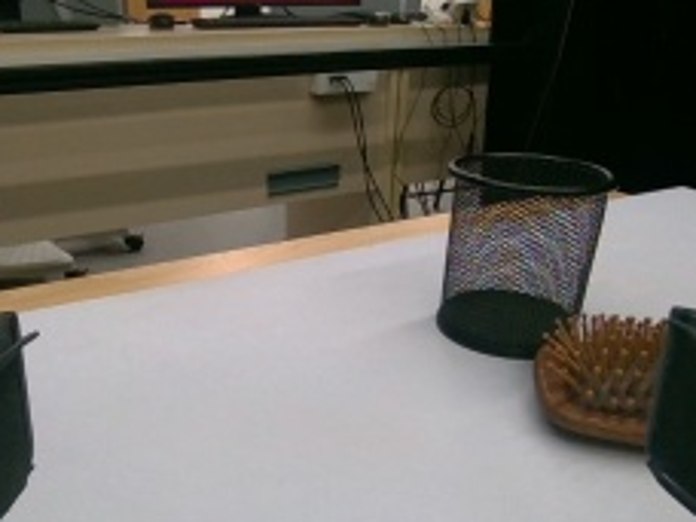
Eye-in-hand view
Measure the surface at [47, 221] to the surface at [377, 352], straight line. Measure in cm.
The distance is about 123.4 cm.
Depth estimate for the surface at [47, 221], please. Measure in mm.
Approximately 1404 mm.
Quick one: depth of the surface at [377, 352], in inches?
About 15.2 in.
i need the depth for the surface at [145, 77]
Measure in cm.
109.8 cm from the camera.
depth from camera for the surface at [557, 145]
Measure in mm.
Close to 1612 mm.
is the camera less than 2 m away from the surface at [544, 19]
Yes
